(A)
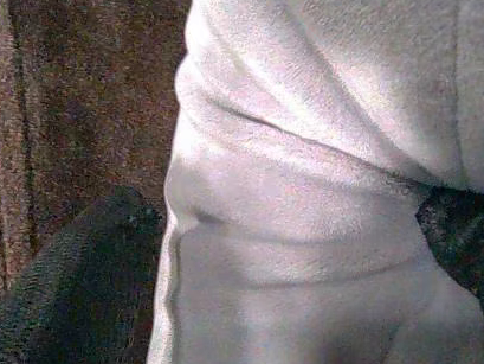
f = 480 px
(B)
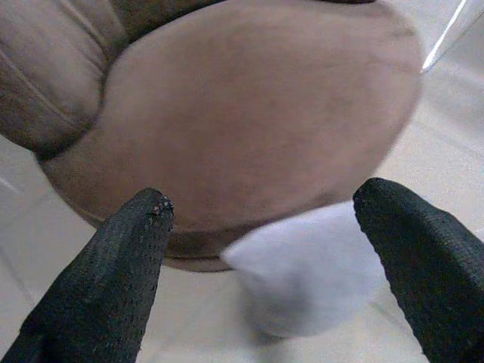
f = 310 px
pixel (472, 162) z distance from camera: 37.6 inches
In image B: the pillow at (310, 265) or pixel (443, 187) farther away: pixel (443, 187)
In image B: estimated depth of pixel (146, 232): 3.2 inches
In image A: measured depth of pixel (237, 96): 3.8 inches
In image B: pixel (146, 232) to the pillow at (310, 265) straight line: 14.2 inches
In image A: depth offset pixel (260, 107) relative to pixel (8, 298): 1.0 inches
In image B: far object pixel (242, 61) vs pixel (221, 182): pixel (242, 61)
